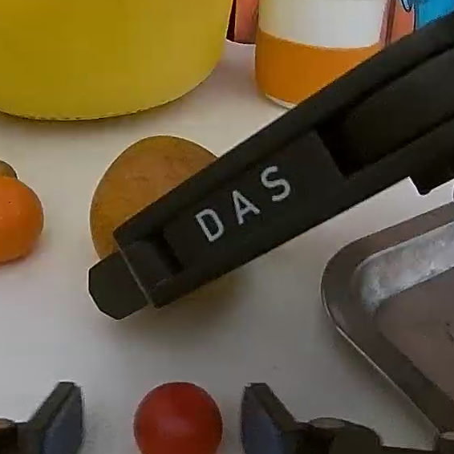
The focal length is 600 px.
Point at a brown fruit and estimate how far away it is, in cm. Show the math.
Location: (154, 166)
Endpoints: (90, 227), (186, 139)
Size in pixels = √((186 - 90)² + (227 - 139)²) = 130 px
Real size ≈ 4.5 cm
Depth = focal length · real size / size in pixels = 600 · 4.5 / 130 = 20.8 cm
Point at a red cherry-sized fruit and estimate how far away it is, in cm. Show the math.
Location: (176, 419)
Endpoints: (134, 427), (222, 427)
Size in pixels = 222 - 134 = 88 px
Real size ≈ 2.3 cm
Depth = focal length · real size / size in pixels = 600 · 2.3 / 88 = 15.7 cm
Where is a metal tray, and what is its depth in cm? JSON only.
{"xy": [426, 307], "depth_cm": 20.4}
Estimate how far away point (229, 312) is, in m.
0.205
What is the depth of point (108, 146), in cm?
30.7
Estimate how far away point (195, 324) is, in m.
0.201
